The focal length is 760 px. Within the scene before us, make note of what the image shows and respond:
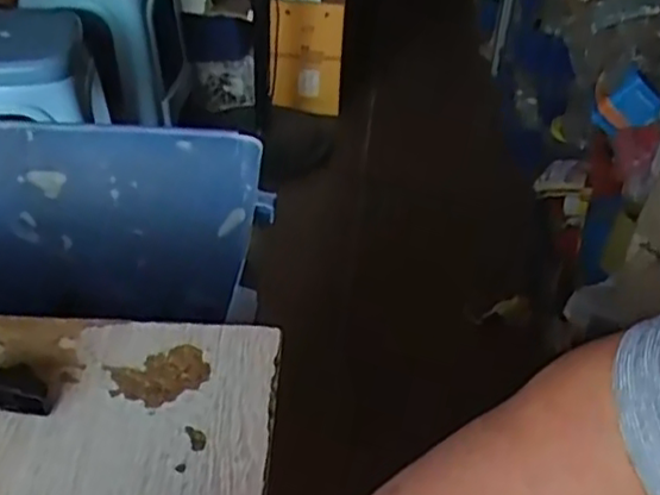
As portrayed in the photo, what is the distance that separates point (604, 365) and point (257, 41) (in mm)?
1782

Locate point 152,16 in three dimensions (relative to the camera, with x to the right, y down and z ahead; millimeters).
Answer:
(-391, -510, 1685)

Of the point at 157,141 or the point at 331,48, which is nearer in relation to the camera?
the point at 157,141

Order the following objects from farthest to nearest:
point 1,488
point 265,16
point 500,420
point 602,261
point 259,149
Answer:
point 265,16 > point 602,261 > point 259,149 > point 1,488 > point 500,420

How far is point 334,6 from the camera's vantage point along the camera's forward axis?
1.910 meters

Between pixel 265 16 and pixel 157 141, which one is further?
pixel 265 16

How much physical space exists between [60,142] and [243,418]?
459mm

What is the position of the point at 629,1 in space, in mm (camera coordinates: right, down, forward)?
(530, -434, 1341)

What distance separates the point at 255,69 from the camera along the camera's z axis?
80.71 inches

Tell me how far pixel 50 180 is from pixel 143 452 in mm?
472

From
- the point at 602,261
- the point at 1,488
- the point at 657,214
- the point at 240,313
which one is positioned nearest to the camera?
the point at 1,488

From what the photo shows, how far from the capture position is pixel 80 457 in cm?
42.1

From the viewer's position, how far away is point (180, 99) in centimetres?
189.5

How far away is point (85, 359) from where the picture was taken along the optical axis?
18.52 inches

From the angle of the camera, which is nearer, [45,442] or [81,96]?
[45,442]

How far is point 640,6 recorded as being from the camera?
133.5 centimetres

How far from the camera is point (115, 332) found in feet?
1.605

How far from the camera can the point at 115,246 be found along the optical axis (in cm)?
86.4

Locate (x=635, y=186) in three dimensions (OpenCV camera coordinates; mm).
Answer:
(471, -95, 1170)

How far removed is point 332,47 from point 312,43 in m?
0.055

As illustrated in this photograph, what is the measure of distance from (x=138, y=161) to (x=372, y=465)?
1.455 metres

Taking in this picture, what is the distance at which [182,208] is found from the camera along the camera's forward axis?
83.2cm

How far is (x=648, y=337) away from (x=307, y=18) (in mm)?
1771
